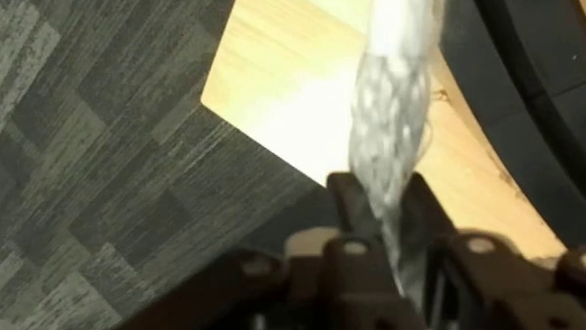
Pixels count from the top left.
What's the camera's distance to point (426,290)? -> 14.7 centimetres
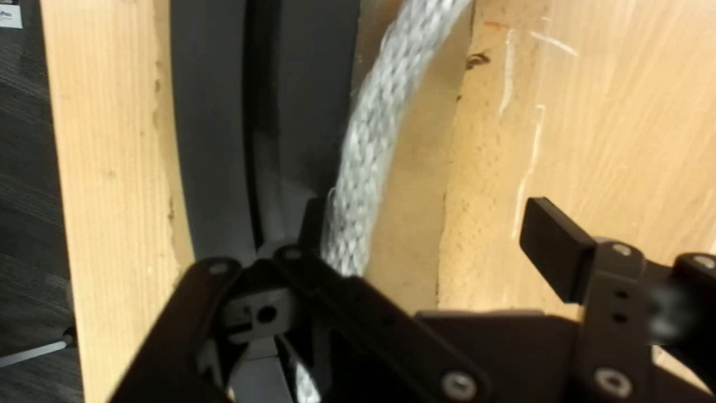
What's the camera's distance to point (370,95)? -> 14.9 centimetres
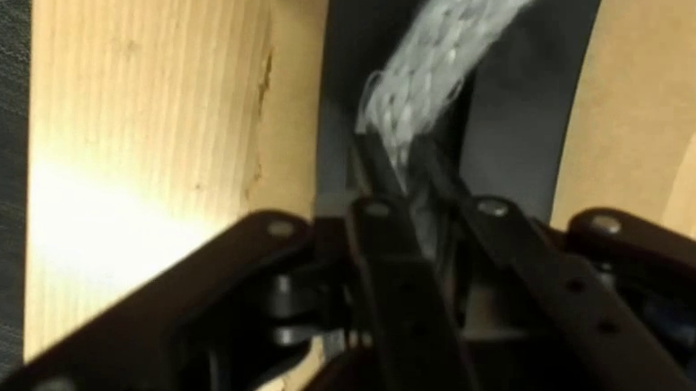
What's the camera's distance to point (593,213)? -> 13.0 centimetres
